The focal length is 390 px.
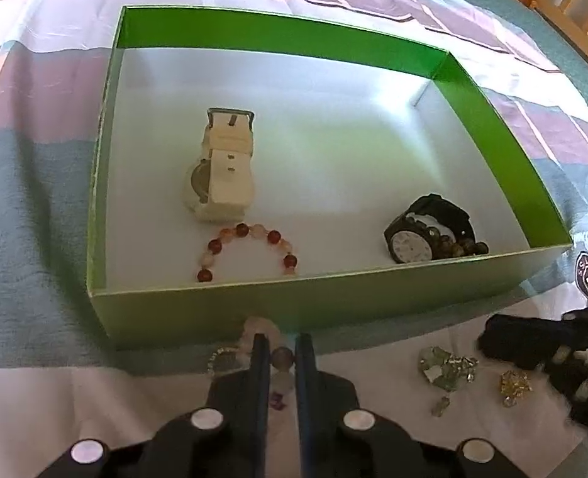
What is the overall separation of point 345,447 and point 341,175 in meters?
0.219

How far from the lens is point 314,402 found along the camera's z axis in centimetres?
8.8

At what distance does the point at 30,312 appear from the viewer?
16.1cm

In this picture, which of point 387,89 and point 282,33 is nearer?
point 282,33

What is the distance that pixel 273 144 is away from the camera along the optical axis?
268 mm

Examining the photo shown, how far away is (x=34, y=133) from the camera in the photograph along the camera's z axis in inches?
8.49

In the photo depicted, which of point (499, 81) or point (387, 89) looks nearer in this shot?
point (387, 89)

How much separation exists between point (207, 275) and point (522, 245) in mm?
219

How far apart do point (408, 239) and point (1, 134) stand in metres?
0.276

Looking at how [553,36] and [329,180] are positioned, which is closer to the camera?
[329,180]

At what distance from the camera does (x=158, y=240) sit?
0.669 feet

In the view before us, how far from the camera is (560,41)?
3.256 feet

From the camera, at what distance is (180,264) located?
200mm

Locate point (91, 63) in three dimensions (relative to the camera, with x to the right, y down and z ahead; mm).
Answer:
(-167, -148, 268)

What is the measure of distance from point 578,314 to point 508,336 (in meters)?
0.050

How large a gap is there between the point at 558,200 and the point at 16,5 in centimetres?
64.7

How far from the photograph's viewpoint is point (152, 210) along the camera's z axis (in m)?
0.213

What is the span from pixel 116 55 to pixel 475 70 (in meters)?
0.483

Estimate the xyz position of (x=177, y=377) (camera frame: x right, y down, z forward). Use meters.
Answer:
(-0.055, 0.066, 0.171)

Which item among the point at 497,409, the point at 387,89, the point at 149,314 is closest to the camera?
the point at 149,314

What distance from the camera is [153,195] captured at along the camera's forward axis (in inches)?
8.58

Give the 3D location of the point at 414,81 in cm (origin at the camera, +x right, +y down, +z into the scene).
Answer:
(11.1, -14.4, 32.2)

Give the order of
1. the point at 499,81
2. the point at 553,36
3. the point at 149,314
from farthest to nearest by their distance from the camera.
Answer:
the point at 553,36, the point at 499,81, the point at 149,314
